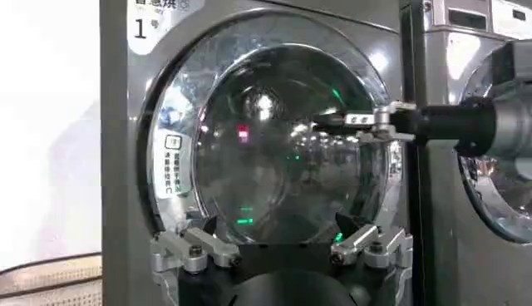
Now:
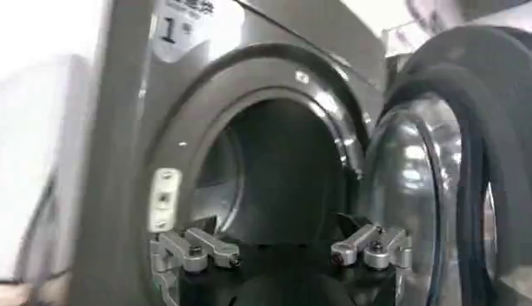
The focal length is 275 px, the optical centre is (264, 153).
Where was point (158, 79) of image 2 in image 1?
[138, 69]
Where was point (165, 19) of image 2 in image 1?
[136, 21]
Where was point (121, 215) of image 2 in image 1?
[128, 176]
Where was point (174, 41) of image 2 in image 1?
[146, 37]
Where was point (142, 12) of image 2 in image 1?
[119, 21]
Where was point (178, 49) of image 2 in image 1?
[151, 41]
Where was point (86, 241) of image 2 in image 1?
[107, 195]
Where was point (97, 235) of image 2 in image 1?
[114, 191]
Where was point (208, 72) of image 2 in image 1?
[182, 52]
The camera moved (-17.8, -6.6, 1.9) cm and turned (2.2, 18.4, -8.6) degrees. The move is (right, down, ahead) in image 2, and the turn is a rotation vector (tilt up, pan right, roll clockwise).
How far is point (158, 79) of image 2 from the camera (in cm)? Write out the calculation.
Same point in image 1: (138, 69)
Lens distortion: small
Without the rotation = (138, 69) rotated by (-2.2, -18.4, 8.6) degrees = (29, 33)
Parallax in x = 29 - 158 = -129 px
Pixels from centre = 29 - 264 = -235 px
Depth = (focal length × move right - pixels from centre × move ahead) / parallax = (275 × (-17.8) - (-235) × 1.9) / (-129) = (-4895 - (-446.5)) / (-129) = -4448.5 / (-129) = 34.5 cm
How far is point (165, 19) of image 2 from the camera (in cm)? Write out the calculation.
Same point in image 1: (136, 21)
Lens distortion: small
Without the rotation = (136, 21) rotated by (-2.2, -18.4, 8.6) degrees = (37, -23)
Parallax in x = 37 - 165 = -128 px
Pixels from centre = 37 - 264 = -227 px
Depth = (focal length × move right - pixels from centre × move ahead) / parallax = (275 × (-17.8) - (-227) × 1.9) / (-128) = (-4895 - (-431.3)) / (-128) = -4463.7 / (-128) = 34.9 cm
